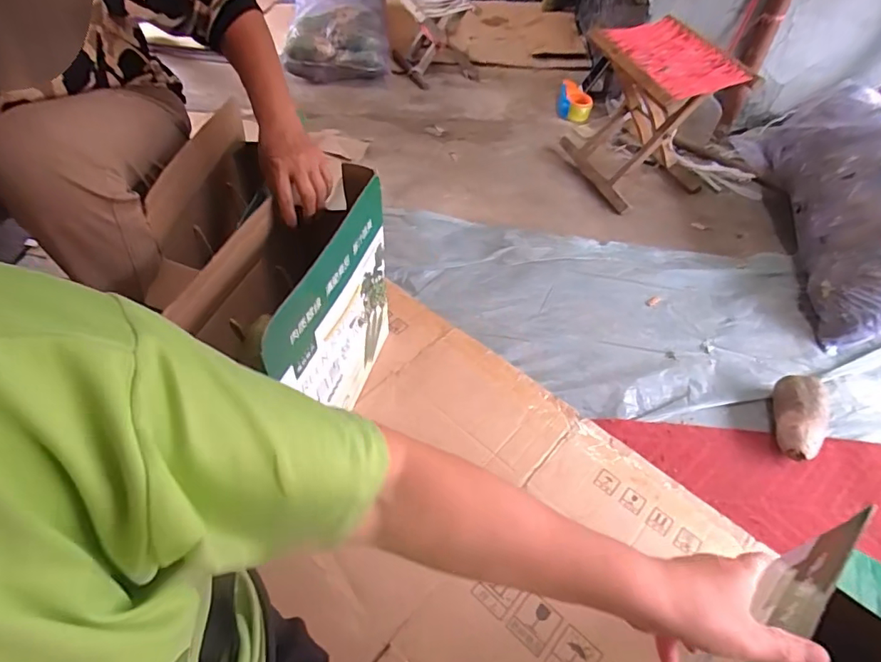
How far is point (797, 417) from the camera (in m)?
0.83
